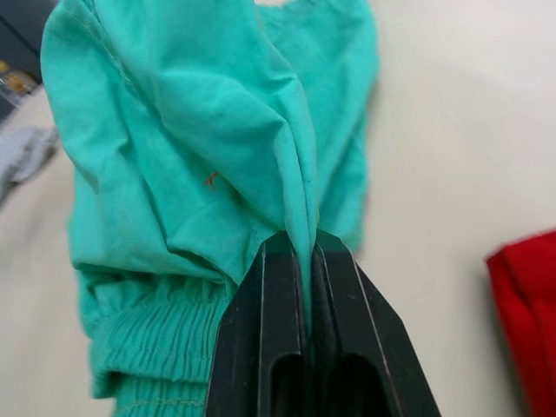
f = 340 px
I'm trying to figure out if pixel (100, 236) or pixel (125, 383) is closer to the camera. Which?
Comparing pixel (100, 236) and pixel (125, 383), the smaller distance from the camera belongs to pixel (125, 383).
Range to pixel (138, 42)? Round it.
The distance between the camera and pixel (138, 42) comes out to 12 centimetres.
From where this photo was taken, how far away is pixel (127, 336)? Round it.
From the viewpoint of this photo, pixel (127, 336) is 11 centimetres away.
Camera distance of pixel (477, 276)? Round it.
From where the picture was taken, pixel (477, 276) is about 12 centimetres away.
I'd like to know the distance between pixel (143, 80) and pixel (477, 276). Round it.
distance from pixel (143, 80) to pixel (477, 276) is roughly 14 centimetres
